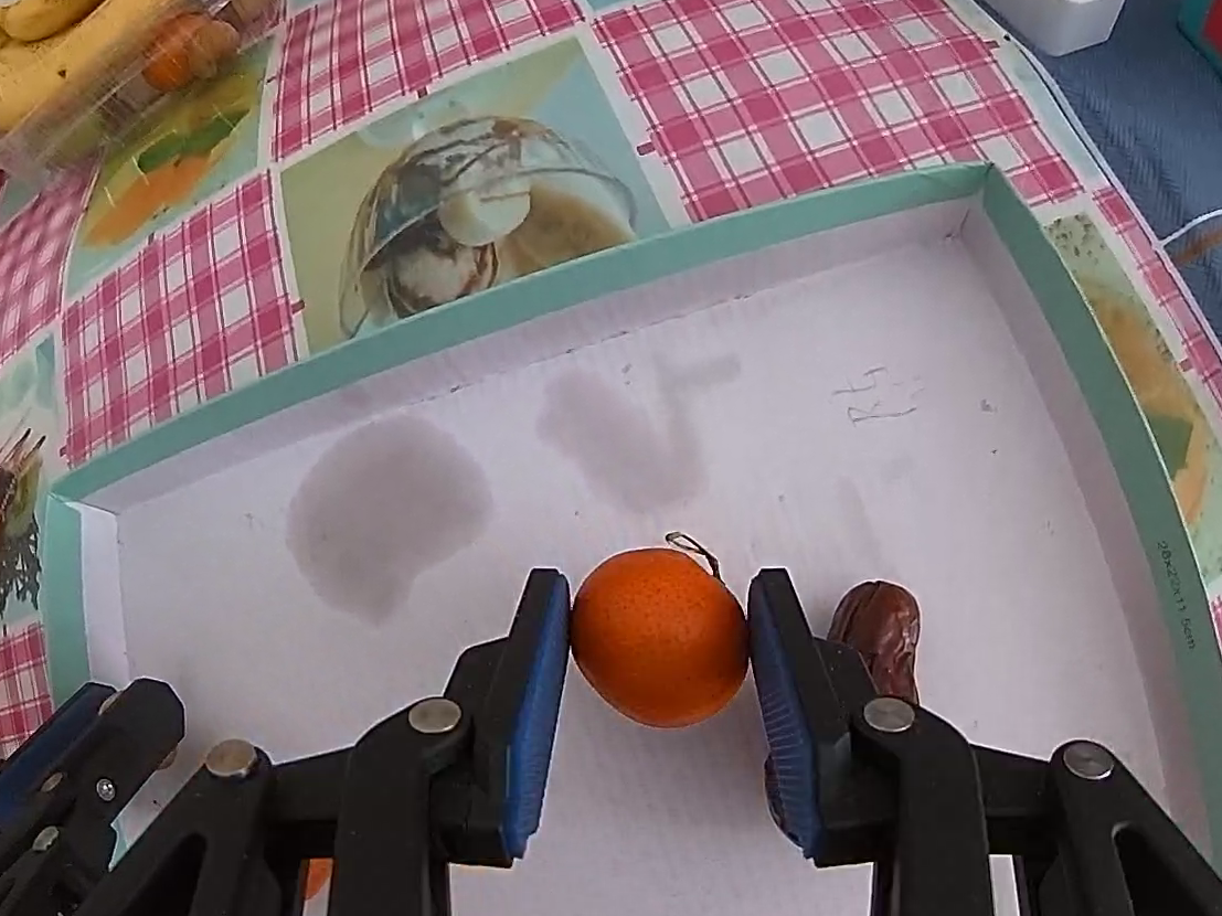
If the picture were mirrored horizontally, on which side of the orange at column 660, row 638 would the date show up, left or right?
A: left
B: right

A

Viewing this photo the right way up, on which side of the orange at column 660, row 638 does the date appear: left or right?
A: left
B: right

B

